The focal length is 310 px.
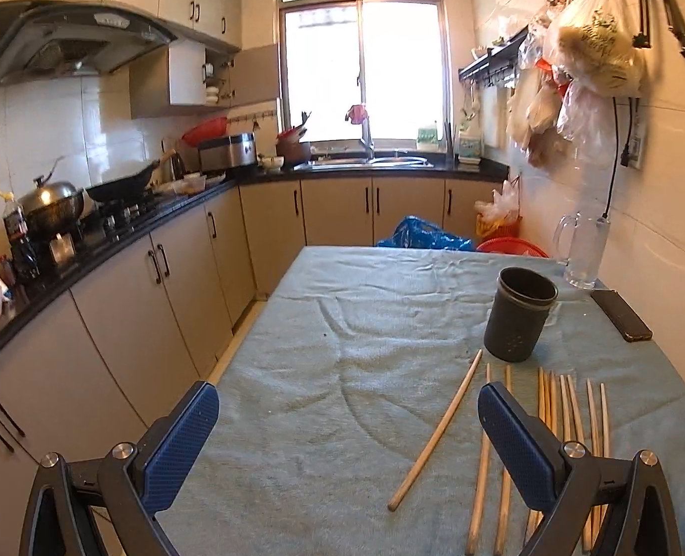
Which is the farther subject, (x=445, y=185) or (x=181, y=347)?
(x=445, y=185)

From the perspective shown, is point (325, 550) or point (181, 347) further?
point (181, 347)

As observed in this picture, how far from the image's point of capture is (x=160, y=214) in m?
0.961

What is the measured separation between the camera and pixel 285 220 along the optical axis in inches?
63.51

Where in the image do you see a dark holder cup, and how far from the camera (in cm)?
(519, 314), 31.2 cm

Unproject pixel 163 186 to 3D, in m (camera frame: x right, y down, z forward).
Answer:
(-0.896, -0.471, 1.299)

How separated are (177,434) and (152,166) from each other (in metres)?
1.184

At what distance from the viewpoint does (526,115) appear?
83.7cm

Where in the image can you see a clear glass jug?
(584, 249)

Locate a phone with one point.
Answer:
(621,314)

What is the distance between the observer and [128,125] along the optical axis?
47.25 inches

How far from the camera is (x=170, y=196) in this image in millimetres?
1223

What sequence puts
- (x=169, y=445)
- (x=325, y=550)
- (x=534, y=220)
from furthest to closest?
(x=534, y=220) → (x=325, y=550) → (x=169, y=445)

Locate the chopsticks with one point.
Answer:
[551, 426]

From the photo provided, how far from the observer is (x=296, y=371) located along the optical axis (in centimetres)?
35.1

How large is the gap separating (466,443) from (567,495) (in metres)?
0.243

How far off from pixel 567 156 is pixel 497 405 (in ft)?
3.585

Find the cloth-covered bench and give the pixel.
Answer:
(301, 461)

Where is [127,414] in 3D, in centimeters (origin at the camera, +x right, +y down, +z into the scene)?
(-70.1, 42.8, 73.6)

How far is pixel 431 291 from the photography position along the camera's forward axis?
51.1 cm

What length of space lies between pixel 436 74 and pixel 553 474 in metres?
2.240

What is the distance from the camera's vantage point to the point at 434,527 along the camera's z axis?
175mm
